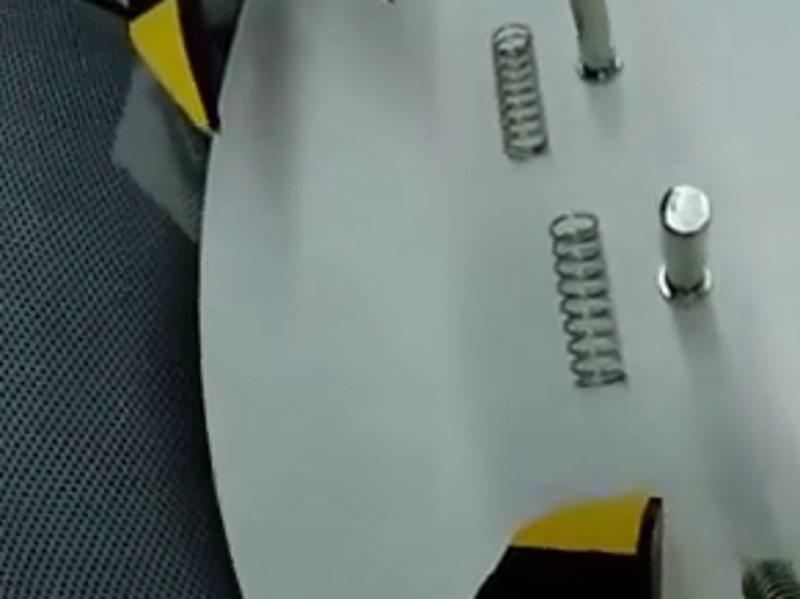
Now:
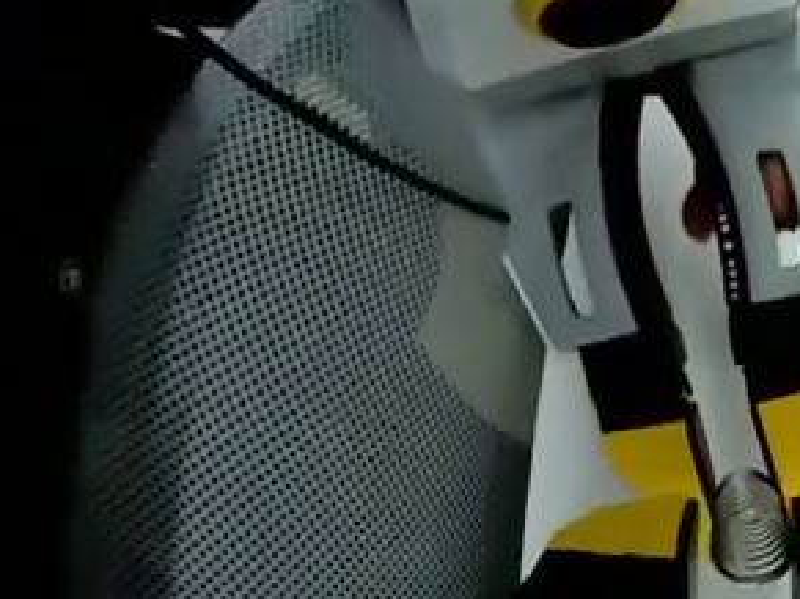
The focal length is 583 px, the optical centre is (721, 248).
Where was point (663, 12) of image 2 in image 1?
moved
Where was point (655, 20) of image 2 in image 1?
moved
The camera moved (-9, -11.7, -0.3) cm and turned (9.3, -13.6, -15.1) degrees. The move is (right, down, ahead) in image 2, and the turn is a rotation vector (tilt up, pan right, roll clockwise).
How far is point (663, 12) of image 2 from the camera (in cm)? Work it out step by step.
In image 1: it moved, so can't triangulate
Depth: about 8.6 cm
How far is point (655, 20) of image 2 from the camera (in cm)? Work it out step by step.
In image 1: it moved, so can't triangulate
Depth: about 8.8 cm
